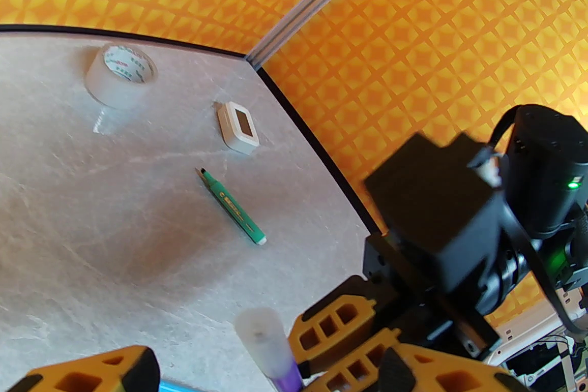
For the green marker at pixel (235, 212), what's the left/right correction for the gripper in mm? Use a full sentence.

The left/right displacement of the green marker at pixel (235, 212) relative to the tool tip is 13 mm left.

how far forward must the claw go to be level with the green marker at pixel (235, 212)
Give it in mm. Use a full sentence.

The approach-axis offset between the TCP and the green marker at pixel (235, 212) is 310 mm.

